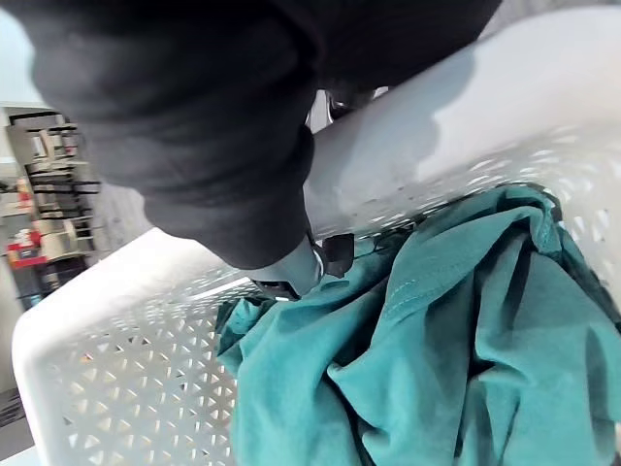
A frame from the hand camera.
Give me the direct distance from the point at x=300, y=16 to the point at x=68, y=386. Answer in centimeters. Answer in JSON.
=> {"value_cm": 20.9}
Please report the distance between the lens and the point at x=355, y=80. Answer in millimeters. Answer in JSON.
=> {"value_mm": 69}
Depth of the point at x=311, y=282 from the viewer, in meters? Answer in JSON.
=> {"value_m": 0.098}
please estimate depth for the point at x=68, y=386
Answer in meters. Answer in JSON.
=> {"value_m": 0.162}
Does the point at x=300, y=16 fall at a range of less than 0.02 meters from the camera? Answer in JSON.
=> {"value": false}
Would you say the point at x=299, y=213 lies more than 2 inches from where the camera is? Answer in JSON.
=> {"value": true}
